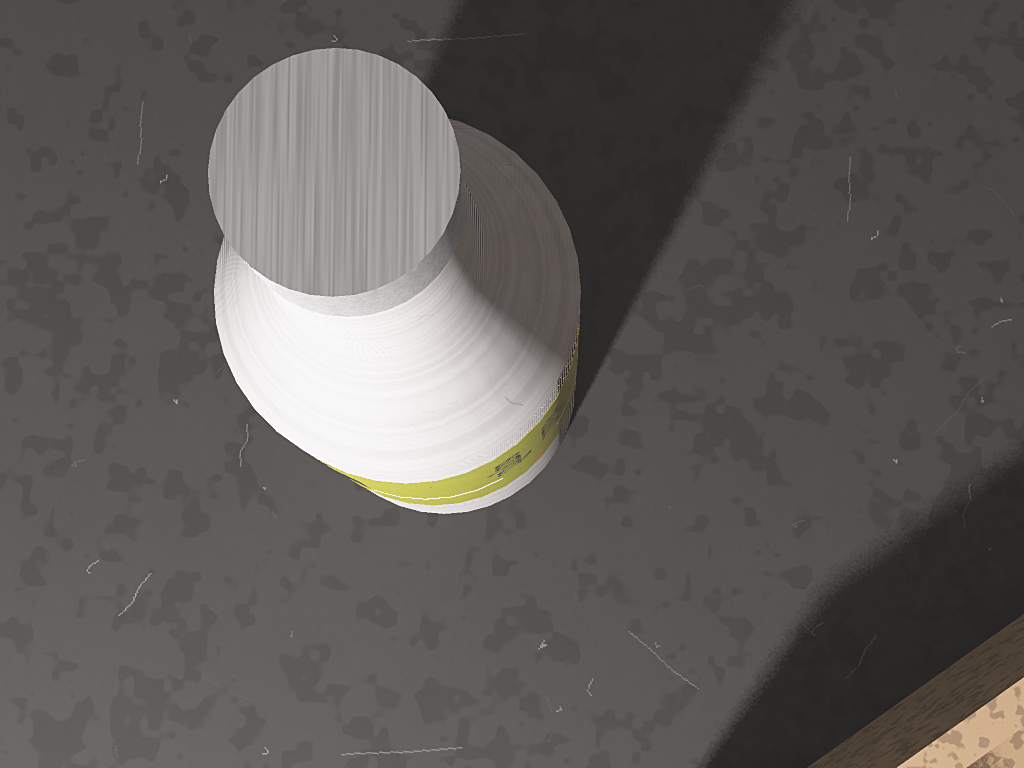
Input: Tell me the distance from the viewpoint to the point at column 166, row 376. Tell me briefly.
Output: The point at column 166, row 376 sits about 47.6 centimetres away.
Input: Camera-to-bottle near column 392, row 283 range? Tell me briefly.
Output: The depth is 24.4 centimetres.
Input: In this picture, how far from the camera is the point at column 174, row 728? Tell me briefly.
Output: It's about 46.7 centimetres away.
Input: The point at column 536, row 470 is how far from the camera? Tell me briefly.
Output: 45.7 centimetres from the camera.
